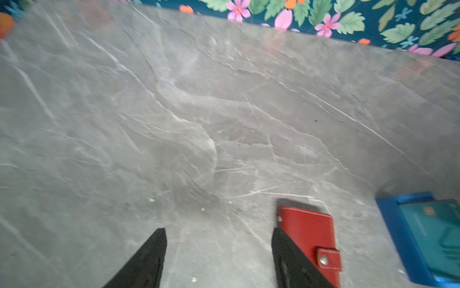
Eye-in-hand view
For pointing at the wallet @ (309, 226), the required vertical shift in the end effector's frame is down.
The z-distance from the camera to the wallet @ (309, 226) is 0.213 m.
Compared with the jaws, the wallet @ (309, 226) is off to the right.
